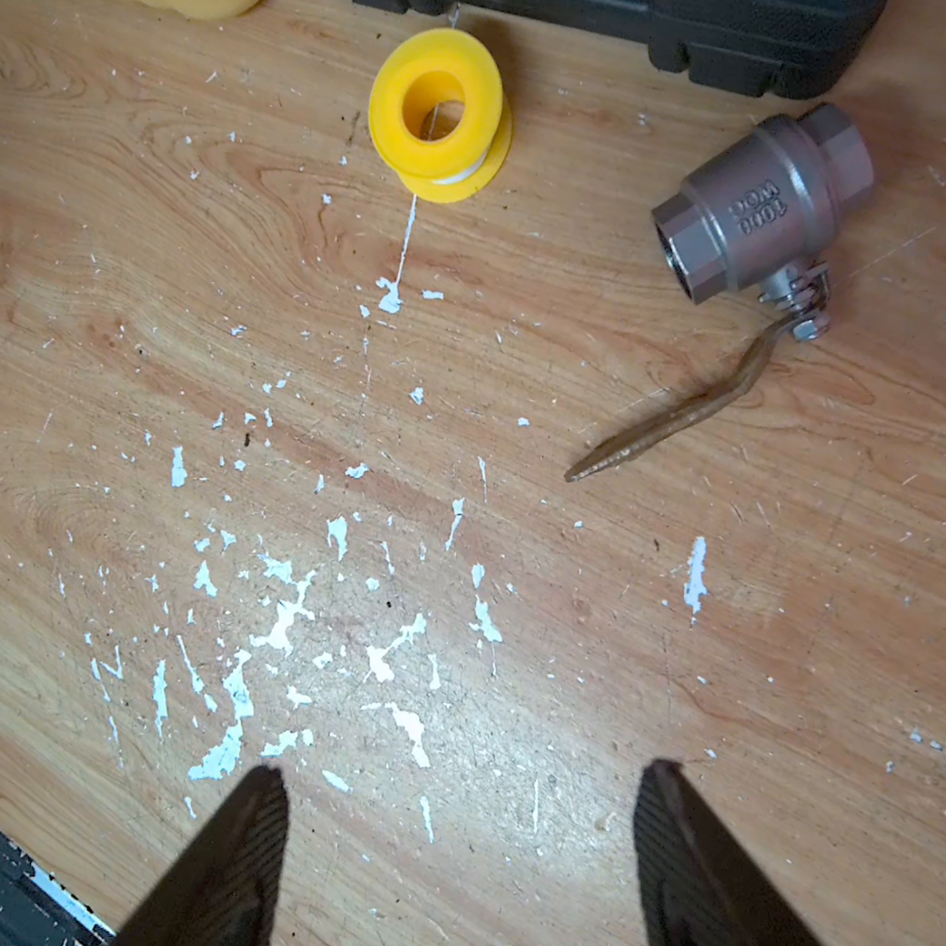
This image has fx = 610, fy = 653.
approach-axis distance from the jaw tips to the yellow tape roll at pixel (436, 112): 24 cm
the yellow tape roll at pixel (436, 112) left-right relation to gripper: left
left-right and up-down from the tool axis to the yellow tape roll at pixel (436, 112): left: 1 cm, then up: 9 cm
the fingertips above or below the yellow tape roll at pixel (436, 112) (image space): below
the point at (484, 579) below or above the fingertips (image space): above
